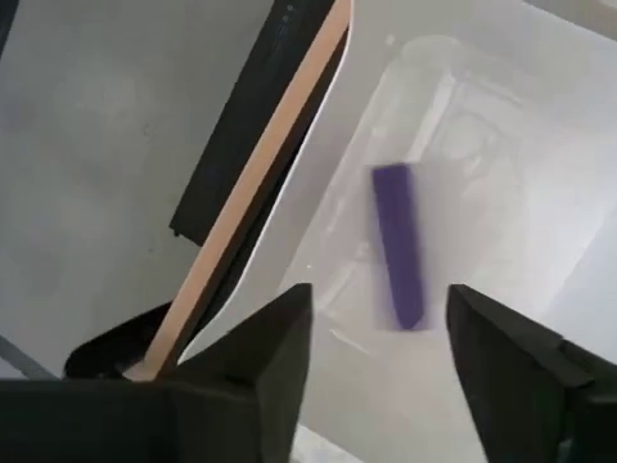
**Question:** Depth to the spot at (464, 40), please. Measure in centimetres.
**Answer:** 18.7

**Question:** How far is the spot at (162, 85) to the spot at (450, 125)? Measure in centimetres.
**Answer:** 98.5

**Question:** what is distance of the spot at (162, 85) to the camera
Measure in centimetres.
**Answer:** 103.2

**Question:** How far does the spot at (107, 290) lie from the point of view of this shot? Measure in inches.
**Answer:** 45.7

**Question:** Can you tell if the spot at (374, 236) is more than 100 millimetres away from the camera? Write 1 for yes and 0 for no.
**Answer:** 1

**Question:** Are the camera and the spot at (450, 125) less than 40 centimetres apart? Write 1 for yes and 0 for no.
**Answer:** 1

